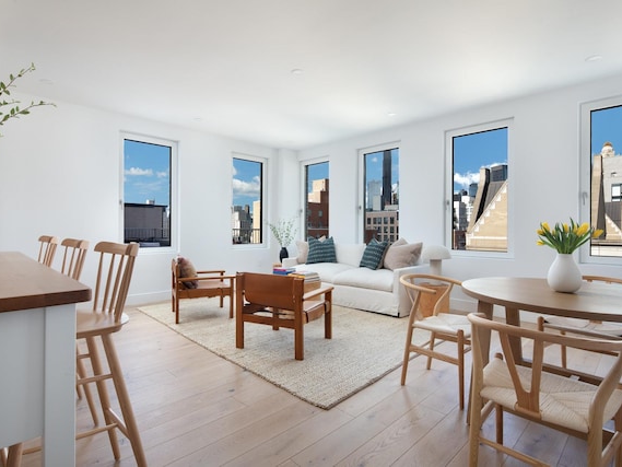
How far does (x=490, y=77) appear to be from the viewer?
11.5 feet

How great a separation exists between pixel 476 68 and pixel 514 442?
10.1 ft

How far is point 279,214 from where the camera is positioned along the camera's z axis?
6.55m

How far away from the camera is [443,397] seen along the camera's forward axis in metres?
2.17

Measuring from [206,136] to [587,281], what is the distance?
5.10m

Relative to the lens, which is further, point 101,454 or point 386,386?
point 386,386

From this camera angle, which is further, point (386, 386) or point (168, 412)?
point (386, 386)

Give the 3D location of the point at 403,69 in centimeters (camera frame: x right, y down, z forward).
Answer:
(89, -157, 332)

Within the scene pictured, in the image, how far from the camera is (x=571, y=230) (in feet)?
6.09

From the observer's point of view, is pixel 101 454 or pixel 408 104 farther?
pixel 408 104

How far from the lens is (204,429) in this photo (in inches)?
71.1

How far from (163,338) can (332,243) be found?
10.1 ft

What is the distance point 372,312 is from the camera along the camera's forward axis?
4295mm

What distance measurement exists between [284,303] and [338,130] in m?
3.46

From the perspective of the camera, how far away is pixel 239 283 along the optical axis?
2.95 metres

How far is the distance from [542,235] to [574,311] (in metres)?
0.62

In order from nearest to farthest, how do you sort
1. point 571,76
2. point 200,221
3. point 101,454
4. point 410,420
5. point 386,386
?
point 101,454, point 410,420, point 386,386, point 571,76, point 200,221

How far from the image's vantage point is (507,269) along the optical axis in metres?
4.17

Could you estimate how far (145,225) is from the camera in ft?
16.4

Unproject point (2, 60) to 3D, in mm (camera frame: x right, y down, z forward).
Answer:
(-2817, -1577, 3099)

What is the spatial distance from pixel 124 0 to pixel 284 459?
9.57 ft

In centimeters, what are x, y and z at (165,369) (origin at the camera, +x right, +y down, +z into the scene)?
(-109, 102, 256)

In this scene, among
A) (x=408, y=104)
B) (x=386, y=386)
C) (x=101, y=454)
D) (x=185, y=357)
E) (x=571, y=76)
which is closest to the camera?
(x=101, y=454)
